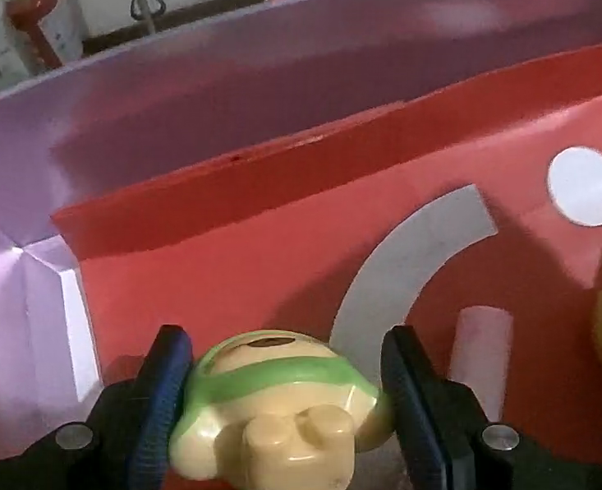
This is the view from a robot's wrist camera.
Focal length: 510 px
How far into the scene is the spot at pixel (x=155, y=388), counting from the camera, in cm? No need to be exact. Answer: It's 9 cm away.
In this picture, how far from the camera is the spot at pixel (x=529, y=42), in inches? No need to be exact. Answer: The spot at pixel (x=529, y=42) sits about 6 in away.
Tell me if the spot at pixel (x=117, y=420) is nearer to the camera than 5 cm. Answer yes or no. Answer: No.
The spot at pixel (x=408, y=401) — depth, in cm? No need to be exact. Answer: Roughly 9 cm from the viewpoint.
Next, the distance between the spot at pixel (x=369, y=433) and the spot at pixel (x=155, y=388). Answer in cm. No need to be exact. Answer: approx 4 cm
